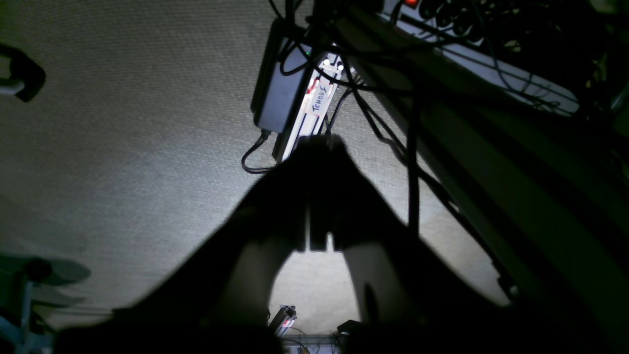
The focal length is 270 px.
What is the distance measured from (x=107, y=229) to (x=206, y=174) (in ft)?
1.227

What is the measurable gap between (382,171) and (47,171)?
87.0cm

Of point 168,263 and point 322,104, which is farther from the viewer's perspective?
point 168,263

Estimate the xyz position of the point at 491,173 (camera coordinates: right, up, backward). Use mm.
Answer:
(93, 4, -144)

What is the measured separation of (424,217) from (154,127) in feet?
2.909

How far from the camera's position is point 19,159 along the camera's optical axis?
2.020ft

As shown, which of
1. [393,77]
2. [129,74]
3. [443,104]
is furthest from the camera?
[129,74]

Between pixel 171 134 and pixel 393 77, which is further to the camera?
pixel 171 134

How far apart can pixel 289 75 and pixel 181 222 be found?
57.0cm

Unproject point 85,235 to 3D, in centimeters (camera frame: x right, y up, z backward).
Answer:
(-70.1, -16.7, -78.9)

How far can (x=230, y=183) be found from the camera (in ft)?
2.446

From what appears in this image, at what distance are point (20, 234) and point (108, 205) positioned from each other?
0.299 m

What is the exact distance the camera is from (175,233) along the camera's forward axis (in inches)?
32.89

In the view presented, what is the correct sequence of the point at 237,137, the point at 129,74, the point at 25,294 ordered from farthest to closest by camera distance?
the point at 25,294 → the point at 237,137 → the point at 129,74

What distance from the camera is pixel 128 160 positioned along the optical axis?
65.6 cm

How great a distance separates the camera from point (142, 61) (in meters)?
0.522

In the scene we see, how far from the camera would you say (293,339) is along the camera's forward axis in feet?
4.852

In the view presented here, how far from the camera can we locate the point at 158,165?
678 mm

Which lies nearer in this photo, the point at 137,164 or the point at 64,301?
the point at 137,164

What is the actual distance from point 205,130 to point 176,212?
300 millimetres

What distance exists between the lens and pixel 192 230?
2.748 ft

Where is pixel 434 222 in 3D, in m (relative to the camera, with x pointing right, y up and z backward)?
(0.430, -0.160, -1.001)

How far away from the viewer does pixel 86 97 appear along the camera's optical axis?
551mm
